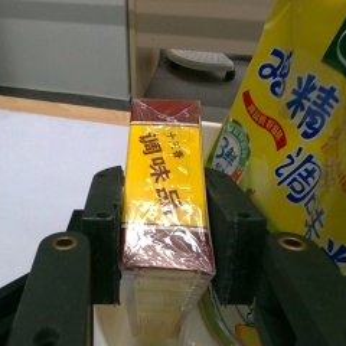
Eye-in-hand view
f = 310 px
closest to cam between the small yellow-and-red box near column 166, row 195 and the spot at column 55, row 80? the small yellow-and-red box near column 166, row 195
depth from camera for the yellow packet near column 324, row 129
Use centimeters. 11.9 cm
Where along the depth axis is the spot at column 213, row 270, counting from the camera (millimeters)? 81 mm
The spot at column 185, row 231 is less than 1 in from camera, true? no
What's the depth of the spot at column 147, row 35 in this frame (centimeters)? 126.8 cm
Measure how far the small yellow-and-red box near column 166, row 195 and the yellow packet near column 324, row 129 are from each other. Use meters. 0.066 m
